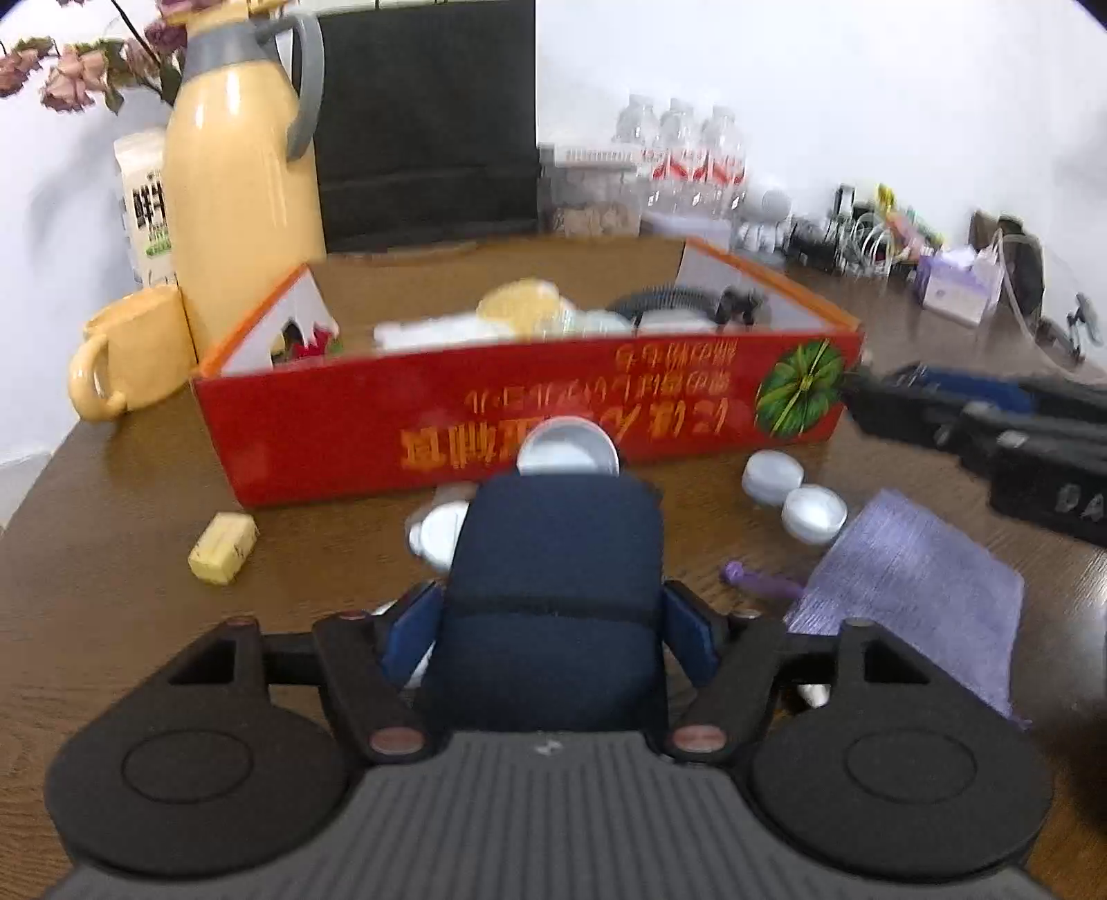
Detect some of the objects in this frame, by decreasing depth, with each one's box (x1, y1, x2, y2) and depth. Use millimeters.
1. clear plastic water bottle: [701, 105, 745, 217]; 587 mm
2. clear plastic water bottle: [655, 98, 702, 215]; 584 mm
3. clear plastic water bottle: [614, 93, 659, 148]; 562 mm
4. clear plastic container: [539, 147, 646, 237]; 503 mm
5. yellow mug: [68, 285, 196, 420]; 298 mm
6. yellow thermos jug: [163, 0, 325, 359]; 297 mm
7. small white round container: [742, 451, 804, 506]; 232 mm
8. small white round container: [517, 417, 619, 475]; 214 mm
9. small white round container: [782, 485, 848, 546]; 207 mm
10. small white round container: [408, 501, 468, 573]; 199 mm
11. red cardboard box: [194, 238, 861, 507]; 193 mm
12. purple plastic object: [720, 561, 805, 601]; 192 mm
13. yellow block: [188, 512, 258, 585]; 184 mm

